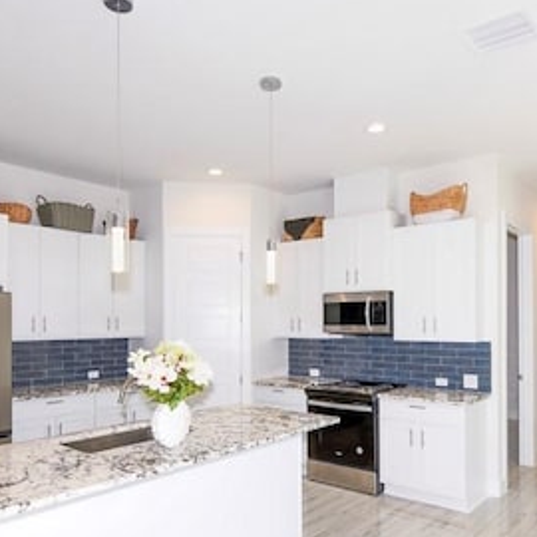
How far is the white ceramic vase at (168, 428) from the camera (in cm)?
261.9
